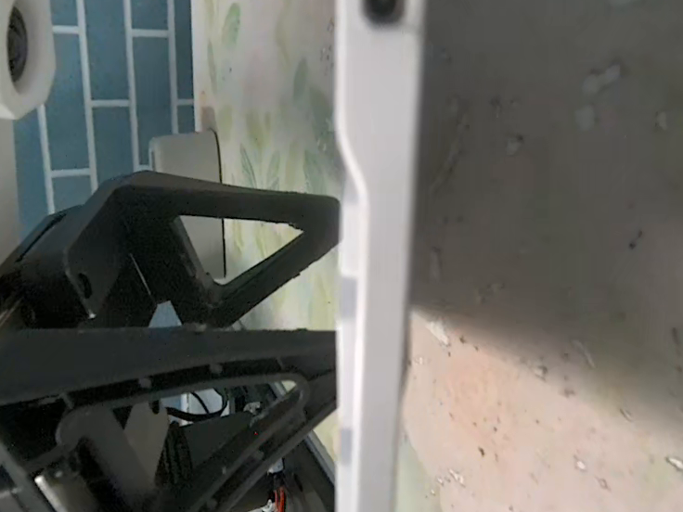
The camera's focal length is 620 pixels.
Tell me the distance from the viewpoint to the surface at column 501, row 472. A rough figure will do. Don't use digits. Nine inches.
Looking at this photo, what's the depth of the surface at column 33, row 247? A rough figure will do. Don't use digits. Seven inches.
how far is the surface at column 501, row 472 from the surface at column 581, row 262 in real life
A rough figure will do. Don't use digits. Three inches.
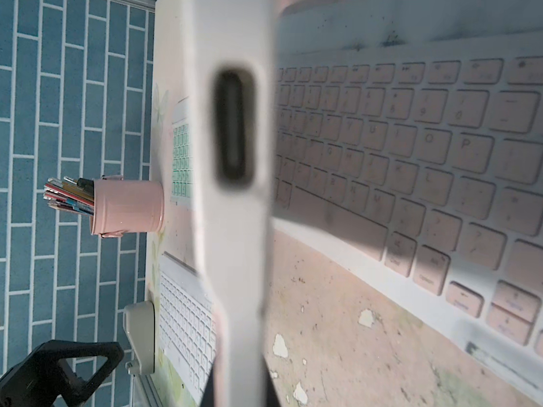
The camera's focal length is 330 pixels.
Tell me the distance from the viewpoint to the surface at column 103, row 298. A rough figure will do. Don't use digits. Twenty-seven inches.
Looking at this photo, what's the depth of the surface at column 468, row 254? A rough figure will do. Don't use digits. Six inches.
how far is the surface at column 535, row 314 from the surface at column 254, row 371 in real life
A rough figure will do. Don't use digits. Five inches.
